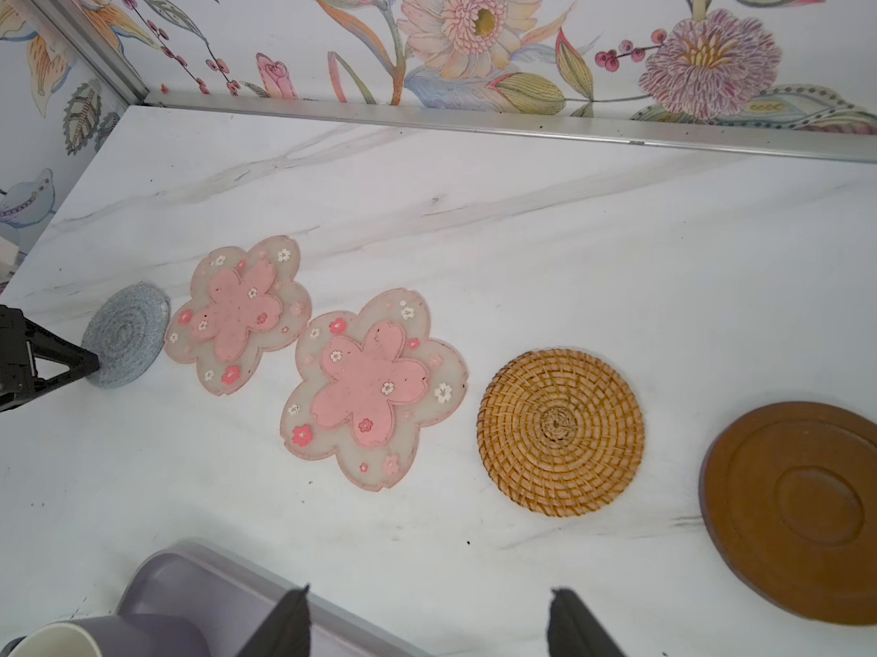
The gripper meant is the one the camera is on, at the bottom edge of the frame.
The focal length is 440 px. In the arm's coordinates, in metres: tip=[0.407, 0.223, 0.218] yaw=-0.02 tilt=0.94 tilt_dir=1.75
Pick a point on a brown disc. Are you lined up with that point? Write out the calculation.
Brown disc: pixel (823, 512)
Going straight down, the gripper lands at: (516, 607)
Offset right in the picture ≈ 0.170 m
Offset up in the picture ≈ 0.045 m
Picture right, in the arm's axes = (cos(yaw), sin(yaw)) = (cos(-0.02), sin(-0.02)) = (1.000, -0.020)
Picture up, in the arm's axes = (-sin(yaw), cos(yaw)) = (0.020, 1.000)
Move = offset right × picture right + offset up × picture up = 0.170 × (1.000, -0.020) + 0.045 × (0.020, 1.000) = (0.171, 0.042) m
Goal = tip + move = (0.407, 0.223) + (0.171, 0.042) = (0.578, 0.265) m
Length of the move = √(0.171² + 0.042²) = 0.176 m
Lined up (within 0.02 m)? 0.176 ≥ 0.02, so no
